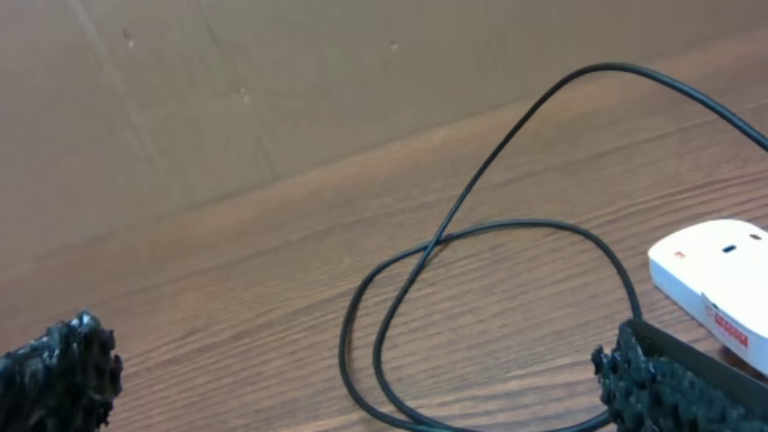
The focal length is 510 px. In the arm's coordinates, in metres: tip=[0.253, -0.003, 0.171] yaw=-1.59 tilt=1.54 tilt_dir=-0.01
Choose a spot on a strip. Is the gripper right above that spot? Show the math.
Strip: at (750, 293)
Going straight down, the gripper lands: below the picture
Gap right in the picture ~ 0.134 m
Gap up in the picture ~ 0.107 m
Picture right, in the arm's axes = (cos(yaw), sin(yaw)) = (cos(-1.59), sin(-1.59)) = (-0.019, -1.000)
Picture up, in the arm's axes = (-sin(yaw), cos(yaw)) = (1.000, -0.019)
Move = gap right * picture right + gap up * picture up = 0.134 * (-0.019, -1.000) + 0.107 * (1.000, -0.019) = (0.104, -0.136) m
Goal = tip + move = (0.253, -0.003) + (0.104, -0.136) = (0.357, -0.139) m
Distance to move = sqrt(0.104**2 + (-0.136)**2) = 0.171 m
Lined up (within 0.02 m)? 0.171 >= 0.02, so no
